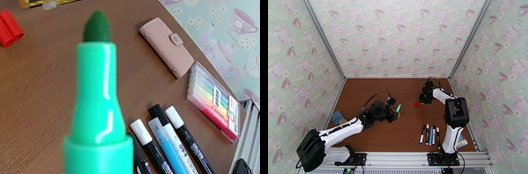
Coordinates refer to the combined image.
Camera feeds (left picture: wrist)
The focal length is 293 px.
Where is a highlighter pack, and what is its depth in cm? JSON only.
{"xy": [214, 99], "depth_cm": 48.8}
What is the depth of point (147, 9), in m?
0.528
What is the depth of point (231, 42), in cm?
60.0
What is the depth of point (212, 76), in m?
0.522
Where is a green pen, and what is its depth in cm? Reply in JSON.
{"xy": [97, 161], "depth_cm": 5.0}
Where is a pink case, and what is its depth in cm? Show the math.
Position in the image: (167, 45)
Endpoints: (148, 21), (188, 70)
Size in the image = sqrt((188 - 148)^2 + (70 - 21)^2) = 63 px
Real size ≈ 10.8 cm
Depth = focal length * real size / size in the image = 293 * 10.8 / 63 = 50.2 cm
